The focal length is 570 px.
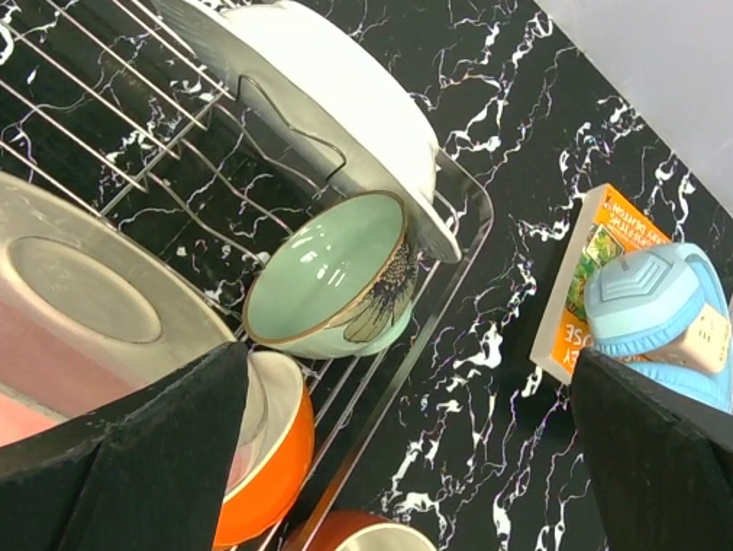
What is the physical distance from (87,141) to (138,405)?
335mm

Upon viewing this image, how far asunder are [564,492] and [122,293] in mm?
400

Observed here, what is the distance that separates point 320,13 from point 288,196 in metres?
0.167

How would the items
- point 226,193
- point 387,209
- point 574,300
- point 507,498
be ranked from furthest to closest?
point 574,300
point 507,498
point 226,193
point 387,209

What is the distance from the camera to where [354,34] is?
49.2cm

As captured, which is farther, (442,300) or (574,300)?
(574,300)

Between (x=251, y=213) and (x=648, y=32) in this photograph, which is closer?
(x=251, y=213)

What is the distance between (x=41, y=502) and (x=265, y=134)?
15.48 inches

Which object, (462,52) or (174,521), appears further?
(462,52)

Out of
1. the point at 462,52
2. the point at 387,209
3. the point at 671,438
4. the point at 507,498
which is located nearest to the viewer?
the point at 671,438

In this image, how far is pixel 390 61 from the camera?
0.500 m

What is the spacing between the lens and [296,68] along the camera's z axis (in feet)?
0.783

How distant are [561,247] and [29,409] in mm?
474

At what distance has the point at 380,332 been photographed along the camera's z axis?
1.041ft

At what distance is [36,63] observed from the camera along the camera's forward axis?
0.384 metres

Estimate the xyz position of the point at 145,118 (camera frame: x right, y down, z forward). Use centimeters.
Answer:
(-15.2, -10.9, 40.5)

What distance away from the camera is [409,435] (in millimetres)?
436

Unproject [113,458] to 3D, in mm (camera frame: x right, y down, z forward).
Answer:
(-38, 27, 87)

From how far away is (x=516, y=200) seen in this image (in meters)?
0.528

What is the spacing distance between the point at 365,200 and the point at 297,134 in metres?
0.083

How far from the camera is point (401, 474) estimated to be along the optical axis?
16.84 inches

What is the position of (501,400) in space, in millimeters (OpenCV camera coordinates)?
(116, 107, 478)

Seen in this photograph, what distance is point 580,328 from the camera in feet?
1.635
